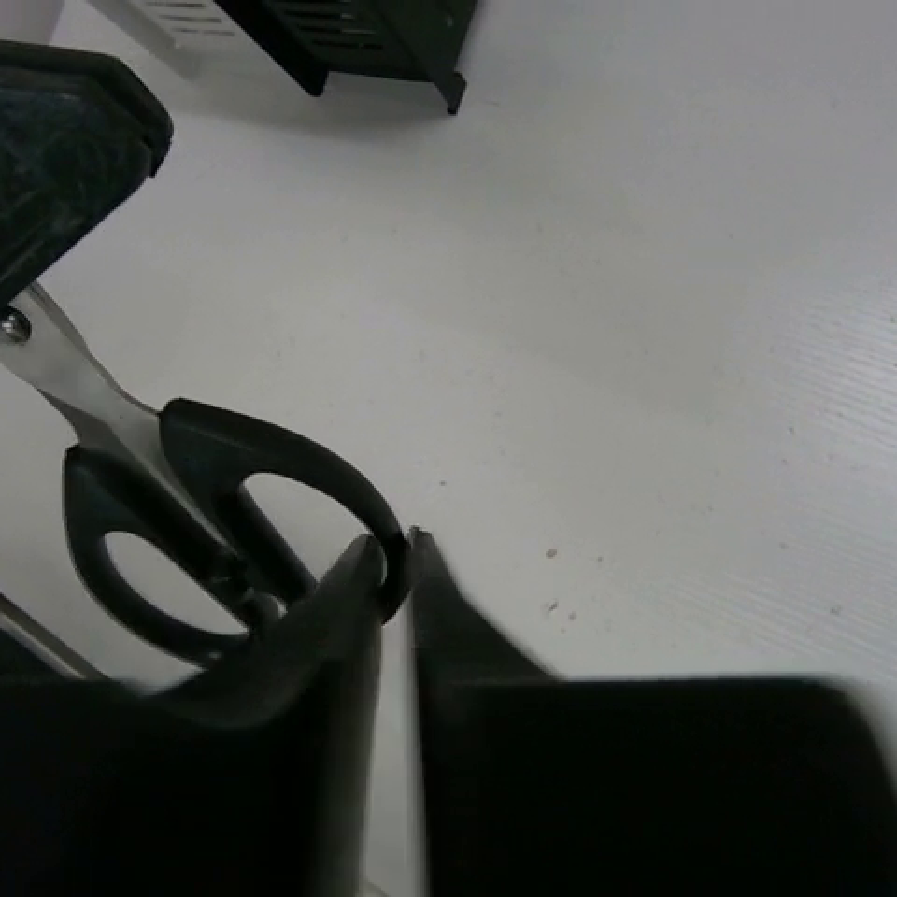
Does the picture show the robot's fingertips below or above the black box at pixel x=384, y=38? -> Below.
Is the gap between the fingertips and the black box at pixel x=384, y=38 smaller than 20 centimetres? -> No.
